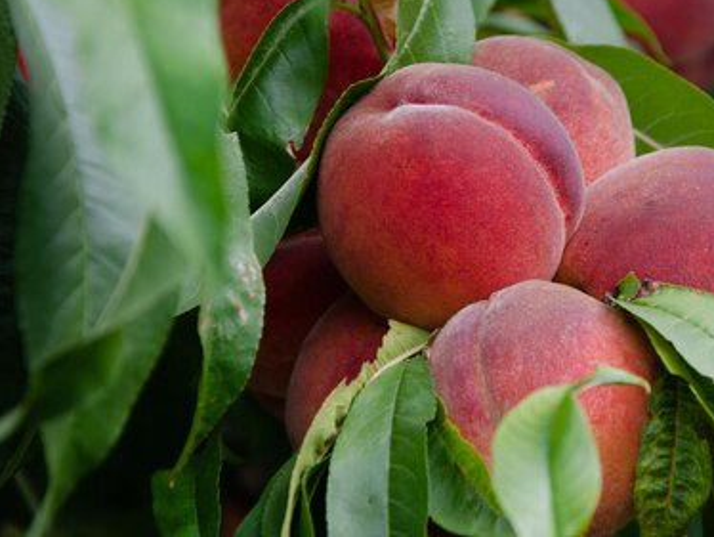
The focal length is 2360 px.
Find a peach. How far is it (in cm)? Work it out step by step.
Location: (447, 192)
Endpoints: (331, 257), (562, 125)
Span in pixels = sqrt((562 - 331)**2 + (257 - 125)**2) = 266 px
Physical span ~ 6.5 cm
Distance from the camera = focal length * physical span / span in pixels = 2360 * 6.5 / 266 = 57.7 cm
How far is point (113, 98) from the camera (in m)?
0.425
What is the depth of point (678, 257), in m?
0.588
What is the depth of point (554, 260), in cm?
59.3
